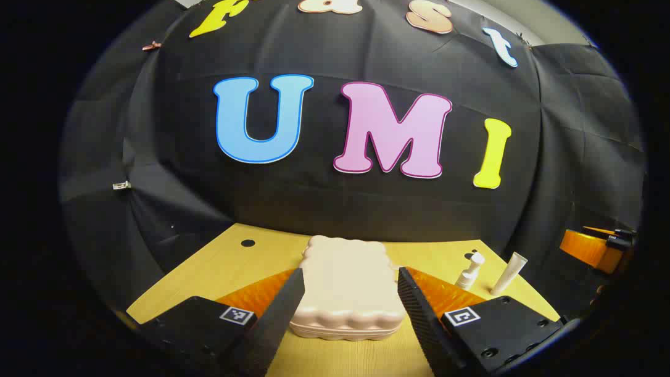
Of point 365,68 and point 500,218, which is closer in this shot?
point 365,68

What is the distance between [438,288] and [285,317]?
0.319 ft

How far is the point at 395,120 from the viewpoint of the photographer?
0.537 metres

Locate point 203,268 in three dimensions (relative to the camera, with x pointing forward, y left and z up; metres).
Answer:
(0.457, 0.404, -0.275)

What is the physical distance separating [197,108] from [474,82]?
0.982 m

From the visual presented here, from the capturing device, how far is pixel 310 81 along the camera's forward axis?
1.640 ft

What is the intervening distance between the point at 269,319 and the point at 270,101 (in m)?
0.598

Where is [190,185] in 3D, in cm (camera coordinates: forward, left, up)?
(63.0, 57.2, 0.6)

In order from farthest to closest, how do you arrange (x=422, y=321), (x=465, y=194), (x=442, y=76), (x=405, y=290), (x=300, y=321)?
(x=465, y=194), (x=442, y=76), (x=300, y=321), (x=405, y=290), (x=422, y=321)

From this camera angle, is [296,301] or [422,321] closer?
[422,321]

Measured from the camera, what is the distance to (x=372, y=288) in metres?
0.296

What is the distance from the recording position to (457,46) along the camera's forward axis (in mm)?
436

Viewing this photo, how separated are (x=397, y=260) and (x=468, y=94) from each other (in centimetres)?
70.1

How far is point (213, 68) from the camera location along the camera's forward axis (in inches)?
18.62

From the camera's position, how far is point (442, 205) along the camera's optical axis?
63.2 cm

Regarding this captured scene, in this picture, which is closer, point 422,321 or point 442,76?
point 422,321

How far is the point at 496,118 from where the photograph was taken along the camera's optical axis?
51.1cm

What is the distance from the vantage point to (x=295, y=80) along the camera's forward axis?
1.632 ft

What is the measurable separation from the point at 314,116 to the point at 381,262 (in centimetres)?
46.8

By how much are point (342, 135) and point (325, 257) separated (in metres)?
0.378

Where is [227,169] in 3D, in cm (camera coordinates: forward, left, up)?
(60.3, 36.7, 6.8)

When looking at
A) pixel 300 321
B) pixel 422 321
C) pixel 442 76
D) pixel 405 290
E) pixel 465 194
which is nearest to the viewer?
pixel 422 321

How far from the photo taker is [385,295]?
275 millimetres
